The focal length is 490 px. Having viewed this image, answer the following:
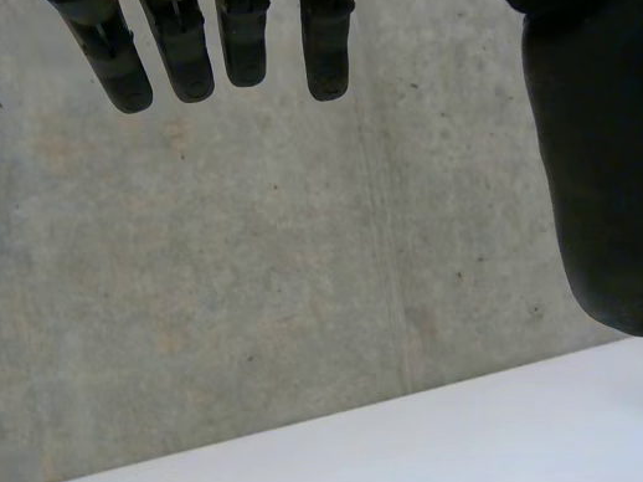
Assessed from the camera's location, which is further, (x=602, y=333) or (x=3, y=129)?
(x=602, y=333)

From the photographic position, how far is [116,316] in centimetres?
62.1

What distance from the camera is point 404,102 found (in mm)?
666

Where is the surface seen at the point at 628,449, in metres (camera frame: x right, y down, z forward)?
(0.293, 0.199, 0.453)

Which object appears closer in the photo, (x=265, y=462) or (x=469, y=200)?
(x=265, y=462)

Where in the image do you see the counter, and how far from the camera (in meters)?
[461, 456], 0.497 meters

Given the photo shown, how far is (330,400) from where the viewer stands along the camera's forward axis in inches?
26.36

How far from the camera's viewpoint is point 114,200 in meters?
0.614

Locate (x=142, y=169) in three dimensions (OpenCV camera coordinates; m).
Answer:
(-0.225, -0.090, 0.617)

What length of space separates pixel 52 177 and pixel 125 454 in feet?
1.184

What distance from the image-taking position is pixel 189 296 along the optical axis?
2.079 feet

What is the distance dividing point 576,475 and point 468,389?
0.239 m

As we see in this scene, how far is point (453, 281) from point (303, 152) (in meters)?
0.278

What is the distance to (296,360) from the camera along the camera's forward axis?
660mm

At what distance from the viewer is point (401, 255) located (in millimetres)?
676

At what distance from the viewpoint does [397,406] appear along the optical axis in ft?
2.126

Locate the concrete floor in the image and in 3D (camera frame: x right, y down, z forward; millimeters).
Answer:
[313, 281], at (-10, 54, 658)

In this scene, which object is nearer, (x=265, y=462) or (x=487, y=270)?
(x=265, y=462)

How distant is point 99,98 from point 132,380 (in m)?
0.356
